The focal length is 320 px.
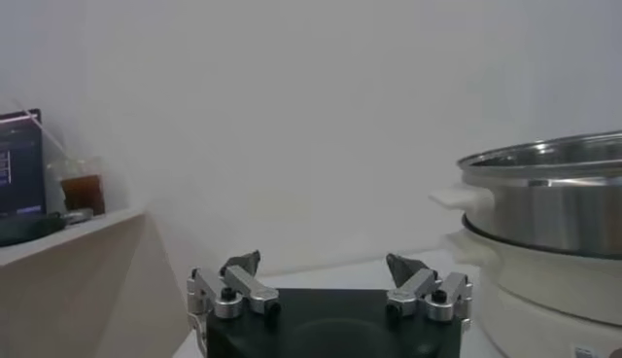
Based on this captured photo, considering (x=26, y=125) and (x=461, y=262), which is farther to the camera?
(x=26, y=125)

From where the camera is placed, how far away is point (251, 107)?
689mm

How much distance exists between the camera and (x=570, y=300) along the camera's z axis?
266 millimetres

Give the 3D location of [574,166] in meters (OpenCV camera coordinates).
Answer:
(0.205, -0.014, 0.247)

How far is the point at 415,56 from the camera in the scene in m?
0.658

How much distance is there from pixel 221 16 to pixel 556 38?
68.6 centimetres

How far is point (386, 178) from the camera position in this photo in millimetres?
687

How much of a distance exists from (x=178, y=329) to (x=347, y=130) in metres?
0.607

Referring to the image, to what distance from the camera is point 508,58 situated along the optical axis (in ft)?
2.120

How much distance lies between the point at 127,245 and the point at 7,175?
290 millimetres

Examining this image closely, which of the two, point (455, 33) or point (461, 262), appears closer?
point (461, 262)

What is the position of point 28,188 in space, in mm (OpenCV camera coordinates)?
(-613, 9, 689)

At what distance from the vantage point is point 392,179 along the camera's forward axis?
686 mm

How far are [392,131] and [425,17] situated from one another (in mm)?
238

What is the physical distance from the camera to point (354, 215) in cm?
69.9

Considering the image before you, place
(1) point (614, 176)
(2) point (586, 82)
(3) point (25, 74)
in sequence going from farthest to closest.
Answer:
(3) point (25, 74) → (2) point (586, 82) → (1) point (614, 176)

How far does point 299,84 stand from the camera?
67.8cm

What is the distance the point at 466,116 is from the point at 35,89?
0.949 metres

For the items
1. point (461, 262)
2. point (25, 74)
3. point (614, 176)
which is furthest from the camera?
point (25, 74)

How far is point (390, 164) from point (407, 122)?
96 millimetres

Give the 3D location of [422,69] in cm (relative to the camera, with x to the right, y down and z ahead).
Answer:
(23.0, -23.6, 65.9)

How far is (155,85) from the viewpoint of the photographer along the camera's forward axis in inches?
27.47

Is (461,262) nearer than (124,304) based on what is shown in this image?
Yes
